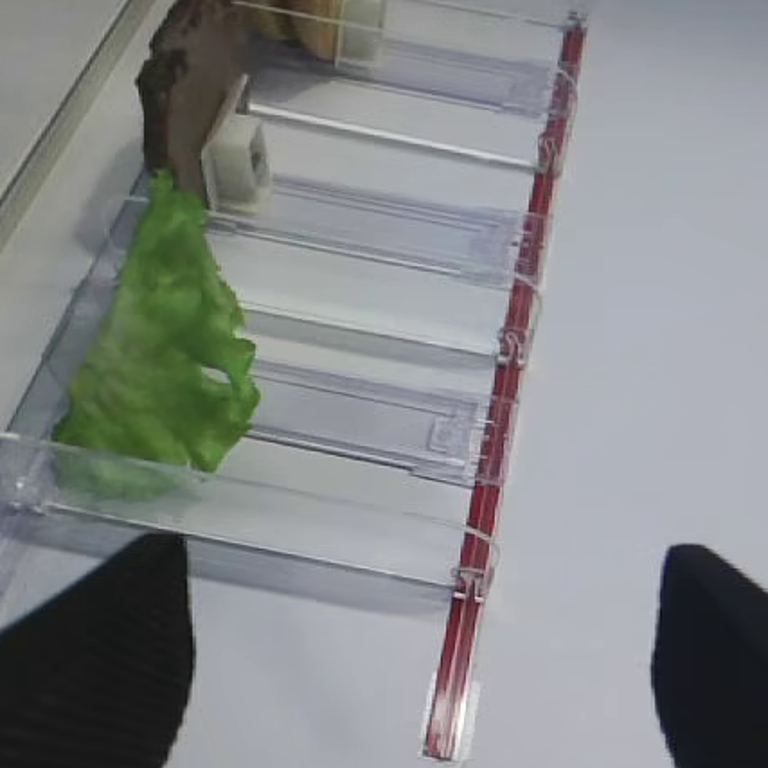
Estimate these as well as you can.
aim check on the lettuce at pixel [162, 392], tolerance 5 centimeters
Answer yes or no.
No
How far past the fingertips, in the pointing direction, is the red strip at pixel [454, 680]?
14.2 centimeters or so.
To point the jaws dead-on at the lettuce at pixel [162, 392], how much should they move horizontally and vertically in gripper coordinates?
The gripper should go 9.2 centimeters to the left and 3.9 centimeters down.
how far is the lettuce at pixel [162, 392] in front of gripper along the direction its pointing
Close to 17.6 centimeters.
